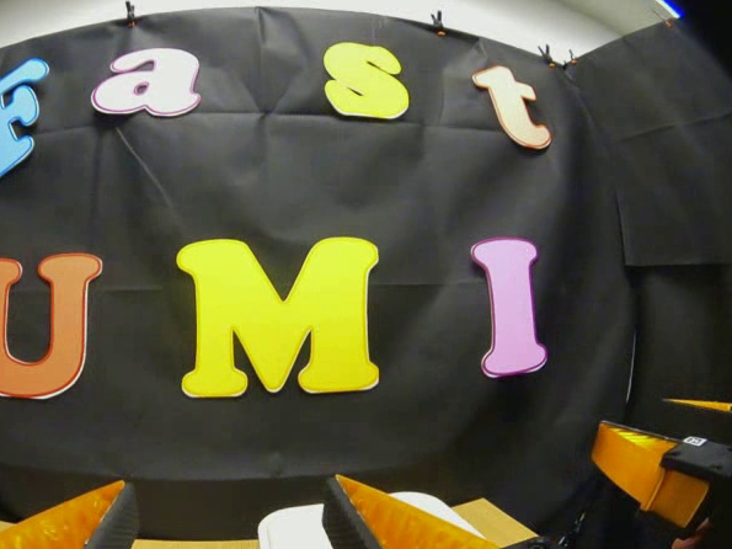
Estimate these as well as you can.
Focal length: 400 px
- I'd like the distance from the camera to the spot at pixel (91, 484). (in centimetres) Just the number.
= 44.3
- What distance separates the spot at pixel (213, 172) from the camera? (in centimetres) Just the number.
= 61.5
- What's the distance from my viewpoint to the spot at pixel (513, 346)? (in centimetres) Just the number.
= 72.7
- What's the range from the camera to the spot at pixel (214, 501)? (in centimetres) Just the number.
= 52.1
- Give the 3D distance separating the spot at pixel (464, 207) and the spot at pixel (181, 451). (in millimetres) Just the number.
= 714
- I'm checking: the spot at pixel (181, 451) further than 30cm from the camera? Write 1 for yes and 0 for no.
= 1
